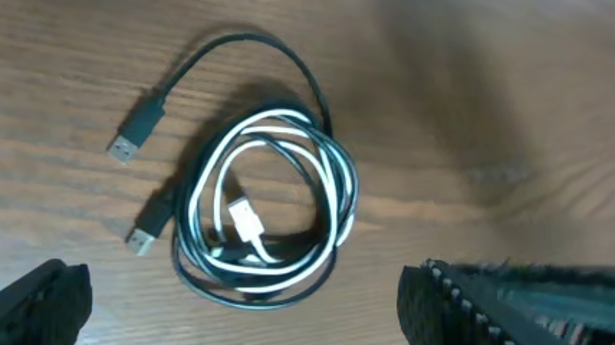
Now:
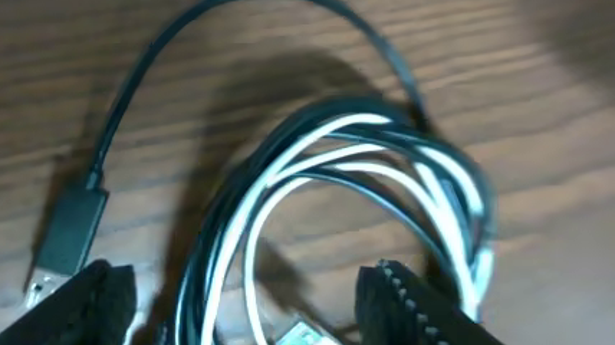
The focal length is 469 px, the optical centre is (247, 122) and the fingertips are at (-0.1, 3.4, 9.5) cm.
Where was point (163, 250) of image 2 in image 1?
[179, 154]
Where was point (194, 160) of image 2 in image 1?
[208, 114]
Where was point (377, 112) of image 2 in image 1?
[303, 114]
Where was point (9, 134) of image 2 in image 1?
[123, 69]
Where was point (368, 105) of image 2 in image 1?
[300, 109]
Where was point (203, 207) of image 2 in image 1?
[205, 138]
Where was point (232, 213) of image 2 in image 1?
[219, 141]
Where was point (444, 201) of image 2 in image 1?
[331, 177]
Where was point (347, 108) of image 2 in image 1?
[288, 106]
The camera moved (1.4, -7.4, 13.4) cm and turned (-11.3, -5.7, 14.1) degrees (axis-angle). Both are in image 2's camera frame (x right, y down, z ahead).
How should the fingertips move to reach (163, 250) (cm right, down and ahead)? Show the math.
In image 1: (179, 154)
Lens distortion: small
Corrected for the turn = (179, 154) rotated by (11.3, 5.7, -14.1) degrees = (224, 72)
Disparity in y = 72 - 250 = -178 px
Pixels from centre = 72 - 122 = -50 px
Depth = (focal length * move down - pixels from centre * move ahead) / disparity = (469 * (-7.4) - (-50) * 13.4) / (-178) = (-3470.6 - (-670)) / (-178) = -2800.6 / (-178) = 15.7 cm
Right of the camera = (x - centre x) * depth / focal length = (163 - 247) * 15.7 / 469 = -2.8 cm
Down from the camera = (y - centre y) * depth / focal length = (250 - 122) * 15.7 / 469 = 4.3 cm
Offset = (right, down, depth) - fingertips = (-2.8, 4.3, 15.7) - (-0.1, 3.4, 9.5) = (-2.7, 0.9, 6.2) cm
Between the fingers? no
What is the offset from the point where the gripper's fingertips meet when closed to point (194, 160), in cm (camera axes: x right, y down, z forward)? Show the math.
In image 1: (208, 114)
Lens distortion: small
Corrected for the turn = (208, 114) rotated by (11.3, 5.7, -14.1) degrees = (242, 25)
Disparity in y = 25 - 160 = -135 px
Pixels from centre = 25 - 122 = -97 px
Depth = (focal length * move down - pixels from centre * move ahead) / disparity = (469 * (-7.4) - (-97) * 13.4) / (-135) = (-3470.6 - (-1299.8)) / (-135) = -2170.8 / (-135) = 16.1 cm
Right of the camera = (x - centre x) * depth / focal length = (194 - 247) * 16.1 / 469 = -1.8 cm
Down from the camera = (y - centre y) * depth / focal length = (160 - 122) * 16.1 / 469 = 1.3 cm
Offset = (right, down, depth) - fingertips = (-1.8, 1.3, 16.1) - (-0.1, 3.4, 9.5) = (-1.7, -2.1, 6.6) cm
Between the fingers? no
